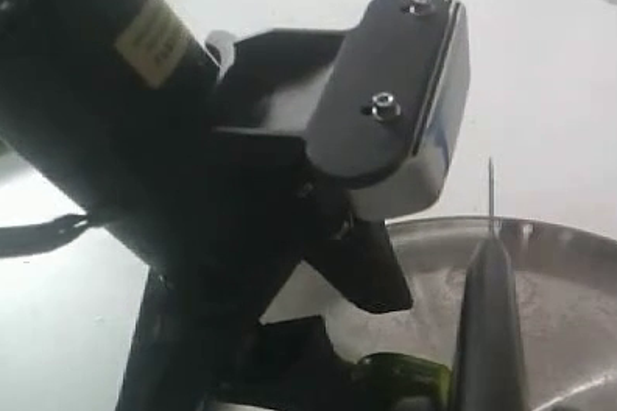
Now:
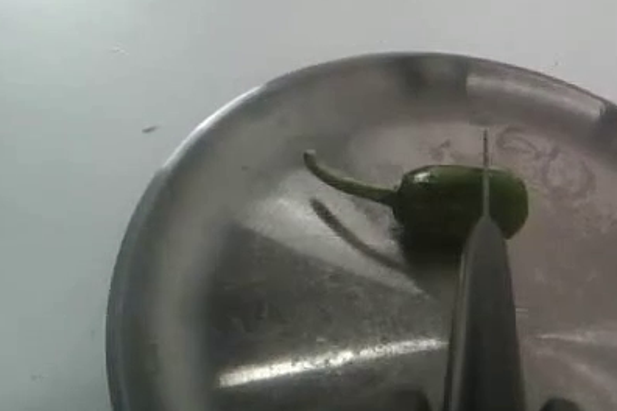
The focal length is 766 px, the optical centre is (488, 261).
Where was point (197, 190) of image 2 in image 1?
hidden
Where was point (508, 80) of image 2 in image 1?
[441, 229]
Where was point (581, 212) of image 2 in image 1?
[533, 317]
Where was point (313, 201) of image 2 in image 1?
hidden
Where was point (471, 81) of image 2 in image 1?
[411, 240]
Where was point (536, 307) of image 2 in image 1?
hidden
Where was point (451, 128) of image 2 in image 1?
hidden
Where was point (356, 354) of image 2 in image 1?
out of view
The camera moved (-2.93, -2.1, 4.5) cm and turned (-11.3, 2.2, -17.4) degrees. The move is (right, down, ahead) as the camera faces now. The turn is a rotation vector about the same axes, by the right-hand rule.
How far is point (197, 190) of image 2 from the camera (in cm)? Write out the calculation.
Match in image 1: hidden, so can't triangulate
Depth ≈ 25.1 cm
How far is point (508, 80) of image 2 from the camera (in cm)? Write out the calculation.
Match in image 1: (441, 229)
Lens distortion: small
Corrected for the turn = (441, 229) rotated by (11.3, -2.2, 17.4) degrees = (445, 59)
Parallax in x = 445 − 508 = -63 px
Pixels from centre = 445 − 488 = -43 px
Depth = (focal length × move right − pixels from centre × move ahead) / parallax = (766 × (-2.93) − (-43) × 4.5) / (-63) = (-2244.38 − (-193.5)) / (-63) = -2050.88 / (-63) = 32.6 cm
